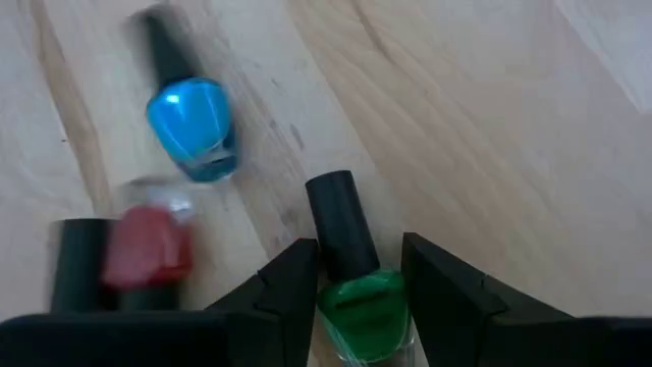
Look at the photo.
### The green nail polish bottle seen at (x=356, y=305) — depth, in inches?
About 3.6 inches

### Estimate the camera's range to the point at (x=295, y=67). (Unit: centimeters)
About 11.9 centimeters

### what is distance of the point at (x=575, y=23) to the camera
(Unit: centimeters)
About 12.3 centimeters

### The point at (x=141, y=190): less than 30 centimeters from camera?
Yep

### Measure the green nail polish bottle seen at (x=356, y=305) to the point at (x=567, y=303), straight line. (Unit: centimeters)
About 7.1 centimeters

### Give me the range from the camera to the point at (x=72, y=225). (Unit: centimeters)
About 9.9 centimeters

